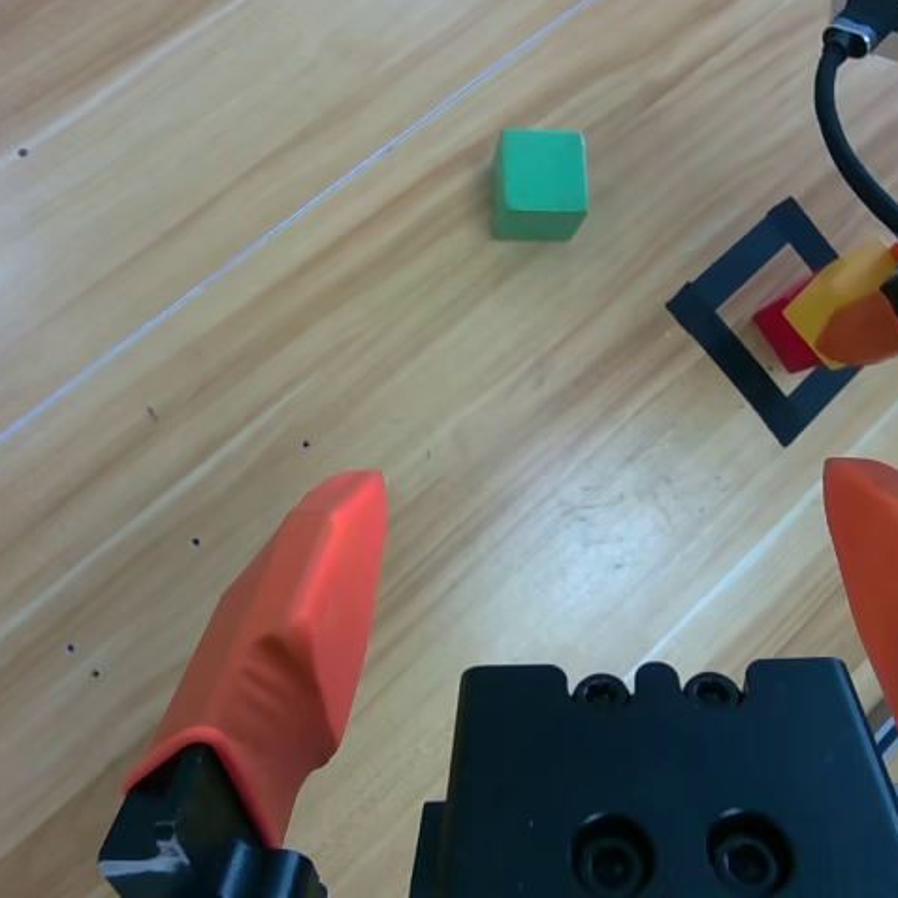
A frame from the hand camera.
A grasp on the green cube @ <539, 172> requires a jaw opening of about 1.7 in.
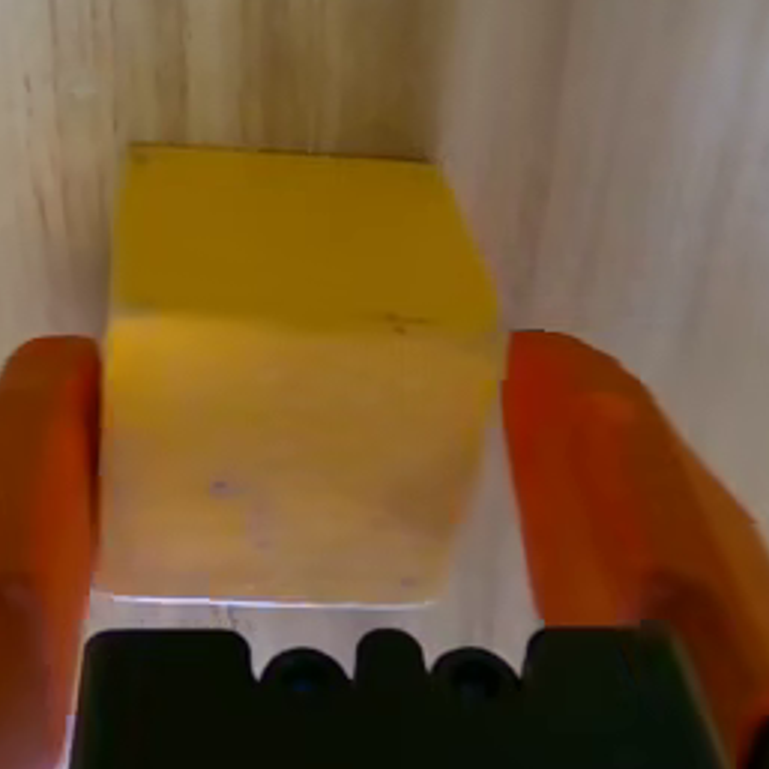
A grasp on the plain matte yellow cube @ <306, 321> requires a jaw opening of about 1.6 in.
